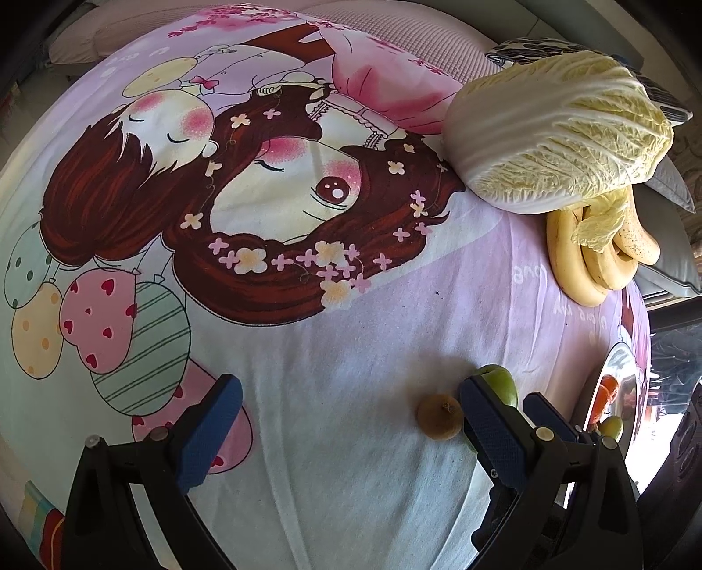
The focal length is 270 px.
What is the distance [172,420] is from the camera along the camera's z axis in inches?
3.99

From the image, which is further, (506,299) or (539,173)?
(506,299)

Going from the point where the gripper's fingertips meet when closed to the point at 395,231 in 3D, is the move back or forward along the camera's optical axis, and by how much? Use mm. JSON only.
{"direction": "forward", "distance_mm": 25}

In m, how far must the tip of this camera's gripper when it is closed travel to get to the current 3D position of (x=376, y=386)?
0.017

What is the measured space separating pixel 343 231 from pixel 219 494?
0.518 feet

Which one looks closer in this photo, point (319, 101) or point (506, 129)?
point (506, 129)

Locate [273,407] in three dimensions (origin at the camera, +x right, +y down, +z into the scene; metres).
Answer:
(-0.037, 0.051, 0.118)

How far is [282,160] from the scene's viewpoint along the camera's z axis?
14.2cm

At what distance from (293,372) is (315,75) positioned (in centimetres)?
22.1

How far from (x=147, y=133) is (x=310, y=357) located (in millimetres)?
181

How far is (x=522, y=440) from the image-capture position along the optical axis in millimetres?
62

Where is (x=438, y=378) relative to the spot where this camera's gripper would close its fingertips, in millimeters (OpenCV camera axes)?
(51, 9, 14)

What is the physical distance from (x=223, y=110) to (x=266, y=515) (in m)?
0.245

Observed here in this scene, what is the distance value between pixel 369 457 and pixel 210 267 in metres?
0.128

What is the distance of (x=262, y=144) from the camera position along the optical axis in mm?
140

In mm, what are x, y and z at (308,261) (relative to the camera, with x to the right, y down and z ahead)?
(-22, -21, 138)

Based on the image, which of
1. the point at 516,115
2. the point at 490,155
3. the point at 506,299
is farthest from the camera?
the point at 506,299

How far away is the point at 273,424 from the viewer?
0.381 feet

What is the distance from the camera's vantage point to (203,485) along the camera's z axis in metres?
0.097

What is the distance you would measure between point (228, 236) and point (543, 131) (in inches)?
7.18

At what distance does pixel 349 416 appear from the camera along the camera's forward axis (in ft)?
0.416

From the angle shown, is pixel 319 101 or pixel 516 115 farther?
pixel 319 101

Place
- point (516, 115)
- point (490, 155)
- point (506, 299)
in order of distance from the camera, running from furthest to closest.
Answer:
point (506, 299) > point (490, 155) > point (516, 115)

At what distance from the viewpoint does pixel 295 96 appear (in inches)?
5.80

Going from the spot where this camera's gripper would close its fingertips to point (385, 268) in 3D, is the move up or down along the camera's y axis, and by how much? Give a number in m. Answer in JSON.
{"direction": "up", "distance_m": 0.053}

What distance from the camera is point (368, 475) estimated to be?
4.81 inches

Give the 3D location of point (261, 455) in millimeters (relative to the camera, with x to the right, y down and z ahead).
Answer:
(-43, 75, 111)
